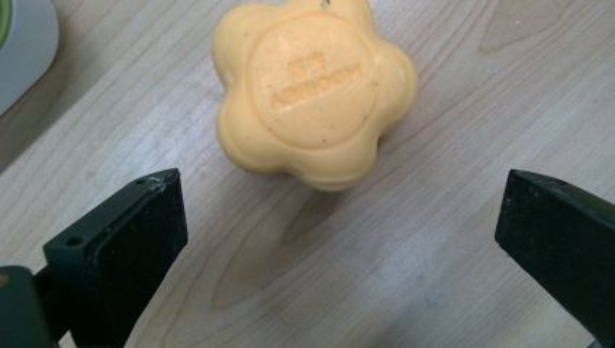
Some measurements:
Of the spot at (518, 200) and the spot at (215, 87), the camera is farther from the spot at (215, 87).
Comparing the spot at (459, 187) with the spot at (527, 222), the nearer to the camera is the spot at (527, 222).
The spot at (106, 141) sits 118 mm from the camera.
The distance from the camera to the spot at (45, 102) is 117 mm.
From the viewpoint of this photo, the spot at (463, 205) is 128 mm away.
